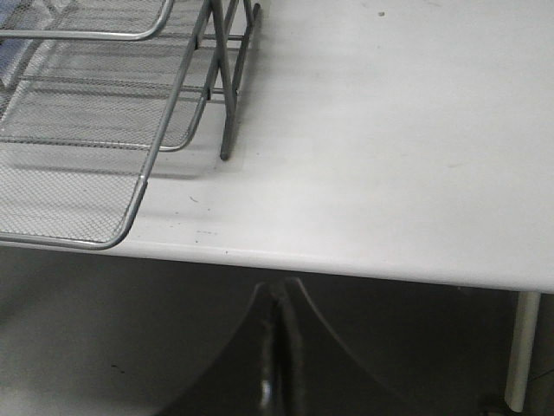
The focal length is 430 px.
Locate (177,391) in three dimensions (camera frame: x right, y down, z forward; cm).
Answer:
(-23.0, 45.5, 101.3)

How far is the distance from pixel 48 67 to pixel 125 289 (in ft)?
2.455

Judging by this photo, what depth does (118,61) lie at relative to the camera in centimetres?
55.5

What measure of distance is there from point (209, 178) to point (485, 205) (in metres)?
0.278

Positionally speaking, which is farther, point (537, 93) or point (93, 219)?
point (537, 93)

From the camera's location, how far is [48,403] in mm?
1027

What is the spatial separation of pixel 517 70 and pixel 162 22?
1.395ft

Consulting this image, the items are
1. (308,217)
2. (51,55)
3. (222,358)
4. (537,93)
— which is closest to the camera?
(222,358)

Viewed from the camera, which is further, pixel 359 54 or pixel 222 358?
pixel 359 54

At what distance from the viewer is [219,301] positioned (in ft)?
3.662

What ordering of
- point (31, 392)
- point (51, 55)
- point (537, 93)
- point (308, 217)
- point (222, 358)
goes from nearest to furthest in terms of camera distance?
point (222, 358) < point (308, 217) < point (537, 93) < point (51, 55) < point (31, 392)

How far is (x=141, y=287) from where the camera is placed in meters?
1.162

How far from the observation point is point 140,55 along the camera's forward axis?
559mm

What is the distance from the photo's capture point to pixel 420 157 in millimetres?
455

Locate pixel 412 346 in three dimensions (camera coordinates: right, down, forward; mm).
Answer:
(323, 346, 1004)

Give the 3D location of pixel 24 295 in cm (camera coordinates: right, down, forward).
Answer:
(-68.7, 26.9, 118.4)

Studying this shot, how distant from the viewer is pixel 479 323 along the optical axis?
101.4 centimetres

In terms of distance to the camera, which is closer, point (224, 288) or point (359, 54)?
point (359, 54)

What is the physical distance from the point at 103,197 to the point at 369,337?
77.3 centimetres

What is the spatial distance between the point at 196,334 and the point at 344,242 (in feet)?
2.569

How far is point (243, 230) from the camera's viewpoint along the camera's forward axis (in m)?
0.417

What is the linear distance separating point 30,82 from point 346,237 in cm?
43.7

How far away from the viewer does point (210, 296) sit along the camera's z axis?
1.124 m
